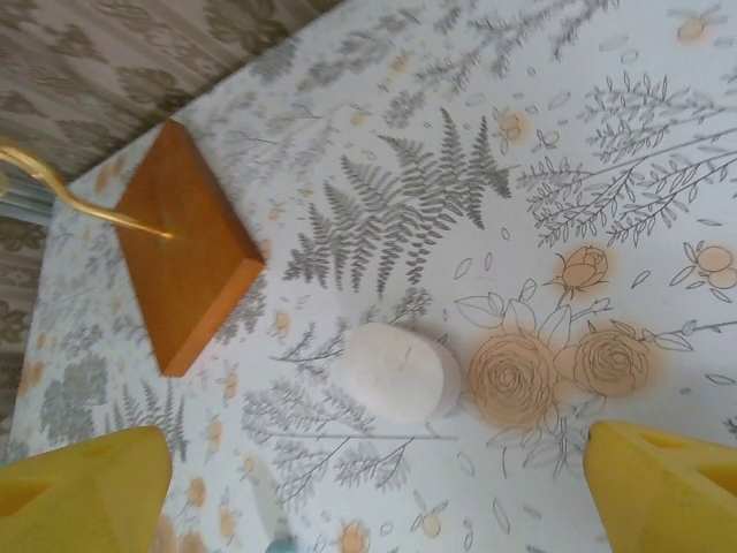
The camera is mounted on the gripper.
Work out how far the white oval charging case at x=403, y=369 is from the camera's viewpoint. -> Estimated at 8.0 in.
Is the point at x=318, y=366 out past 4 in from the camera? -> Yes
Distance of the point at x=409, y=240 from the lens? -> The camera is 9.8 in from the point at x=409, y=240.
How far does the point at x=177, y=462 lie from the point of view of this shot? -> It's 13.1 in away.
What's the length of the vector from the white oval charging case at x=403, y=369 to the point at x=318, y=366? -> About 3.2 in, straight-line.
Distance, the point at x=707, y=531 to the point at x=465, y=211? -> Estimated: 7.2 in.
